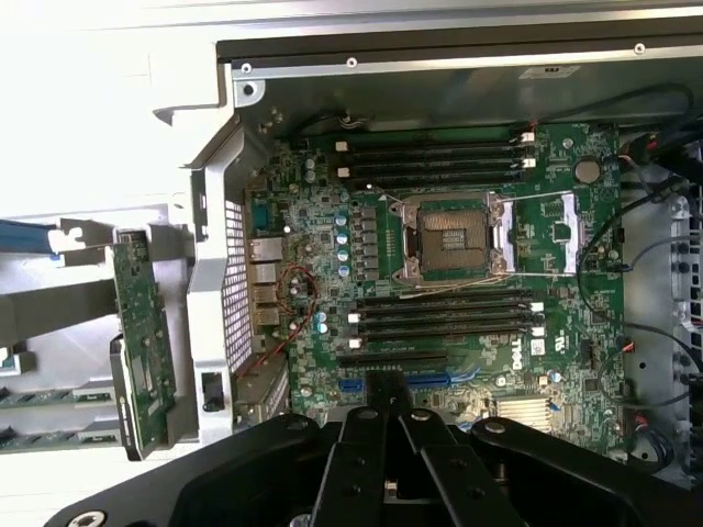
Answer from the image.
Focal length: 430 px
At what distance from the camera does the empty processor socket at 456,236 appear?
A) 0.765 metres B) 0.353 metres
B
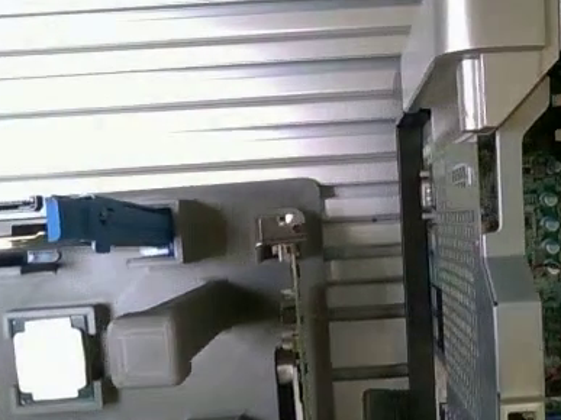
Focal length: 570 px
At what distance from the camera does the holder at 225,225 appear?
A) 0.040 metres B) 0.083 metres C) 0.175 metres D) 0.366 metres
D
